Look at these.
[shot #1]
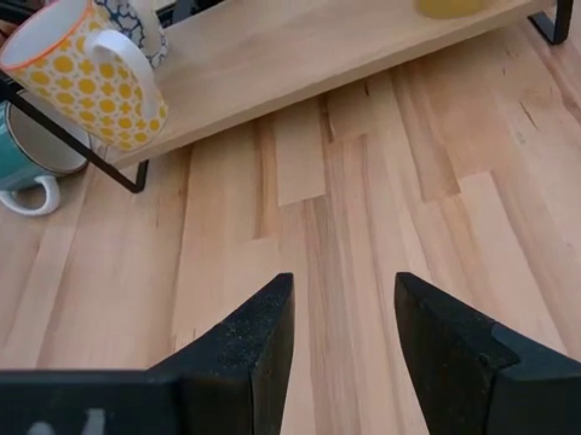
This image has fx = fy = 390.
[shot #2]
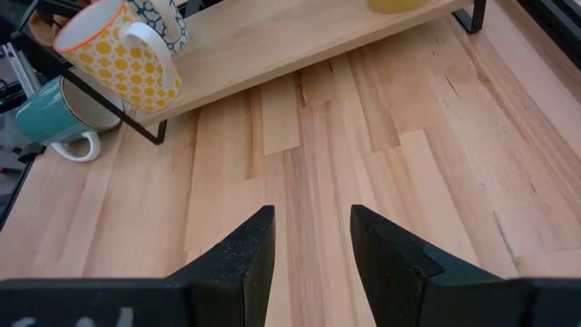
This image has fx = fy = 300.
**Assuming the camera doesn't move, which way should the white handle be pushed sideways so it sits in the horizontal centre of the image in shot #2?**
right

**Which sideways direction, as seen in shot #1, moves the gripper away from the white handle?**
right

